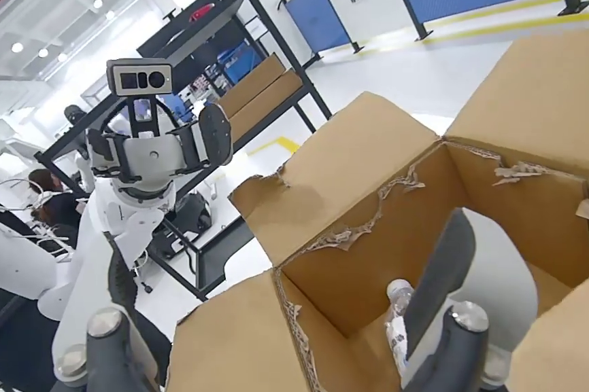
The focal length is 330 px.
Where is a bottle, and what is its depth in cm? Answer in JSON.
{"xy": [400, 291], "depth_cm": 36.9}
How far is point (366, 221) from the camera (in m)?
0.350
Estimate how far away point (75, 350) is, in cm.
7.8
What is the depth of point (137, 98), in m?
0.363
